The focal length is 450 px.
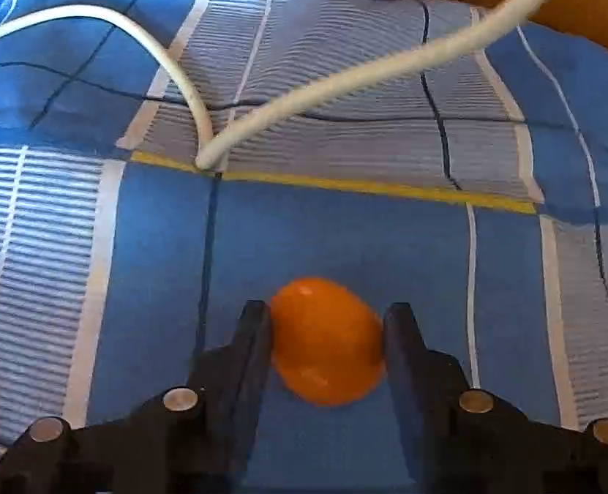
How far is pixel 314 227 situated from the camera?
15.6cm

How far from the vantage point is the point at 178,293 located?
142 millimetres

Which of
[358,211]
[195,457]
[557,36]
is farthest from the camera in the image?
[557,36]

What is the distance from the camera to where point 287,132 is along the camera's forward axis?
18.1 centimetres

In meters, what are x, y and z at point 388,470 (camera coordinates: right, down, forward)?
(0.026, 0.072, 0.129)

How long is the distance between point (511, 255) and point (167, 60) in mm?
173

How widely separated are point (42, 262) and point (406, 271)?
128 mm

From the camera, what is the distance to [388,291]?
154mm

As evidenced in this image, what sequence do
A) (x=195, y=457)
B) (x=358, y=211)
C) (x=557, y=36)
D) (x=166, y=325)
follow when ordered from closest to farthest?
(x=195, y=457) < (x=166, y=325) < (x=358, y=211) < (x=557, y=36)

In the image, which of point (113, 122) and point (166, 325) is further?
point (113, 122)

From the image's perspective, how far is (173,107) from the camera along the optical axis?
7.16 inches

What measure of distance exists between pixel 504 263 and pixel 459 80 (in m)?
0.10

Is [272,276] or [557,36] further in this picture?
[557,36]

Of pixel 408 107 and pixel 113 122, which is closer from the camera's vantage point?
pixel 113 122

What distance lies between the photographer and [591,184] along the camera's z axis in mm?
187

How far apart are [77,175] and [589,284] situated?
21.2 cm

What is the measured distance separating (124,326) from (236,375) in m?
0.06

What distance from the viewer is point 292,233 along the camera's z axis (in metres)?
0.15

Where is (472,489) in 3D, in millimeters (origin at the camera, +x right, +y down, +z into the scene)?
(27, 42, 64)

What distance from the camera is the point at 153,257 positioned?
0.471 feet

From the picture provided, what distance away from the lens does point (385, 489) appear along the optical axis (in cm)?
12.6

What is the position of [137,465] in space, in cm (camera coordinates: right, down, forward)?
(-2.7, 3.6, 6.2)

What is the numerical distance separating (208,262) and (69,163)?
6.4 centimetres
